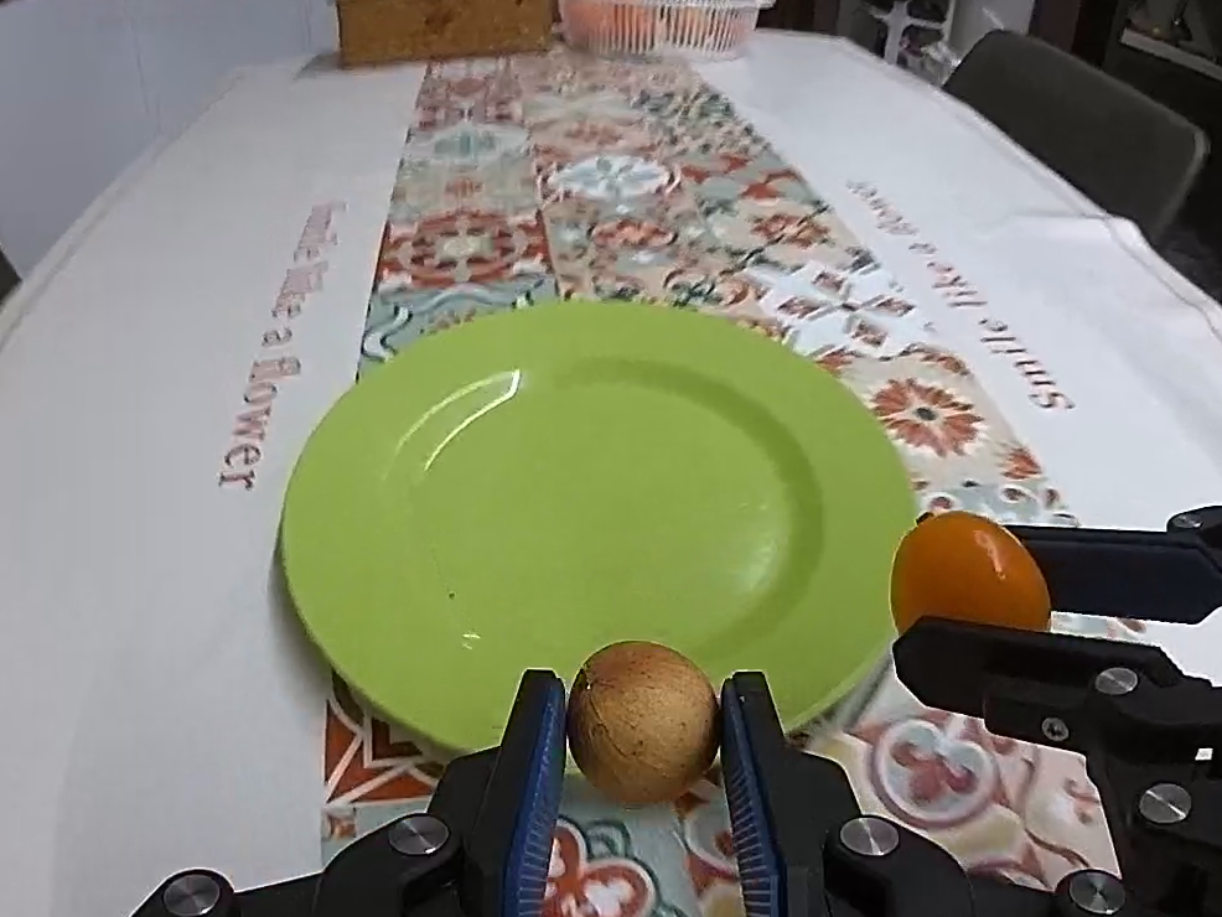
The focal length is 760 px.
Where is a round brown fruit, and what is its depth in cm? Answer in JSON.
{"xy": [641, 740], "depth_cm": 11.2}
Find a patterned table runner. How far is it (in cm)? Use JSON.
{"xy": [637, 214], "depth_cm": 45.3}
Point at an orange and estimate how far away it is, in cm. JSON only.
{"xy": [968, 578], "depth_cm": 13.7}
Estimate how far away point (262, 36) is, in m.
1.394
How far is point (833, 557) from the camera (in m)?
0.248
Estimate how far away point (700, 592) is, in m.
0.247
